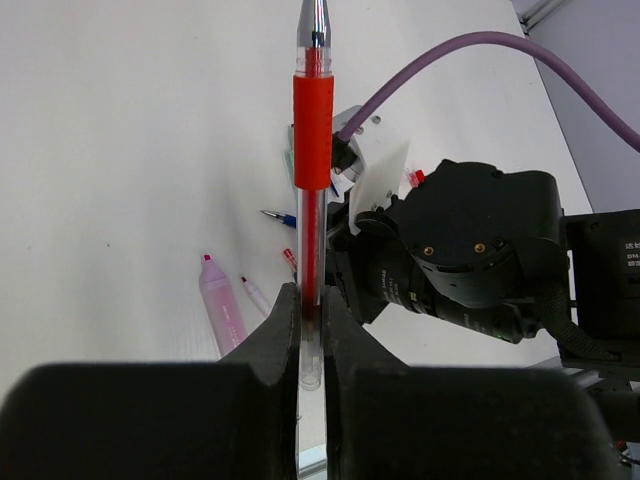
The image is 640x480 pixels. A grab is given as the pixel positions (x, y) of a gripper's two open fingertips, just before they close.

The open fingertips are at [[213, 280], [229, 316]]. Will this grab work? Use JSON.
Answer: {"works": false, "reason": "too_narrow"}

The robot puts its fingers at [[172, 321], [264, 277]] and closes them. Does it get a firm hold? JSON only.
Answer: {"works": false, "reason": "slips"}

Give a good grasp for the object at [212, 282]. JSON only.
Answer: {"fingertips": [[205, 250], [235, 348]]}

